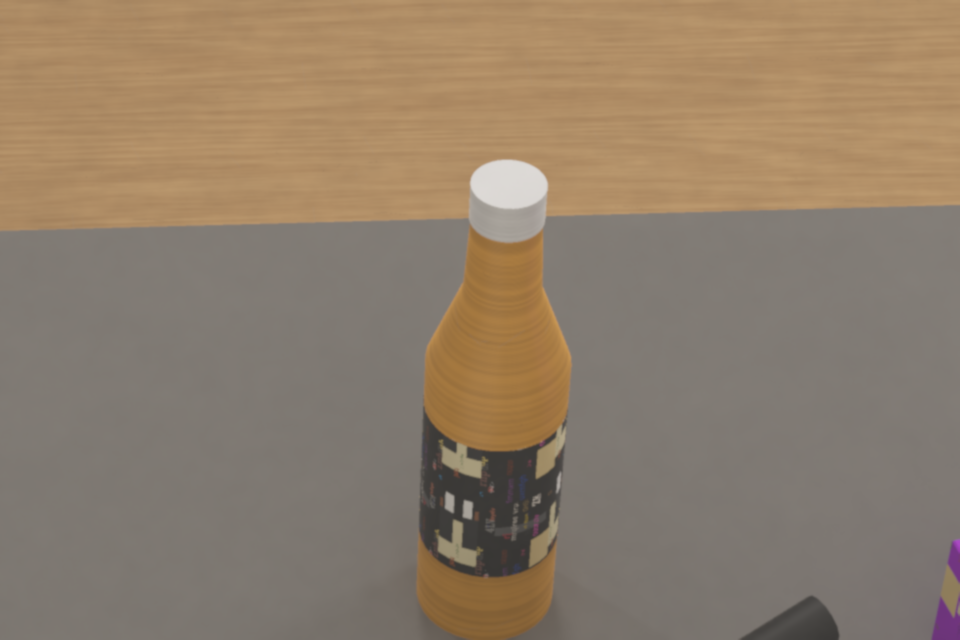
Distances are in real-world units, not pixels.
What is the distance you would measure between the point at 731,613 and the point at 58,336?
354 mm

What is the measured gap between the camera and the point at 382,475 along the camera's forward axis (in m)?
1.357

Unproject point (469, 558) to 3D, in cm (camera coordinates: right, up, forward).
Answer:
(-0.4, -10.1, 125.1)

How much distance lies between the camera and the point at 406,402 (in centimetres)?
139.4

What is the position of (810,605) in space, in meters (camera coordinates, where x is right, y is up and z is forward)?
(0.134, -0.116, 1.205)

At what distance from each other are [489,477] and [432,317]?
0.233 m

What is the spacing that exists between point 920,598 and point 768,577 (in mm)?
68

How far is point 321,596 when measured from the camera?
1.299 metres

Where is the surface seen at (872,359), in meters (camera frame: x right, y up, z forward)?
(0.189, -0.019, 1.429)

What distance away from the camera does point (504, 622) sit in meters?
1.278

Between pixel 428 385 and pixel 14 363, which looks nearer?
pixel 428 385

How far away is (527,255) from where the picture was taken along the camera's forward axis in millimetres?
1161

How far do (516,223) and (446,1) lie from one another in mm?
1544

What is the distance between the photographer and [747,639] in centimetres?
119.9

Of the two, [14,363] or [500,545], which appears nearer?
[500,545]

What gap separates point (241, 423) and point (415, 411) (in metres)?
0.082

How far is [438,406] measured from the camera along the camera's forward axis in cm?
120.7

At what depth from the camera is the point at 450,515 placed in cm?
124.0

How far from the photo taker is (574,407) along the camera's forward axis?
1396 millimetres

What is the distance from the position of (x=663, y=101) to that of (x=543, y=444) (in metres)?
1.385

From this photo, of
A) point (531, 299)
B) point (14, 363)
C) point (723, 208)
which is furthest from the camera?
point (723, 208)

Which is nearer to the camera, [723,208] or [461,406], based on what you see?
[461,406]

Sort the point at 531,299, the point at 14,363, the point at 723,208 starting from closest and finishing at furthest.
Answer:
1. the point at 531,299
2. the point at 14,363
3. the point at 723,208
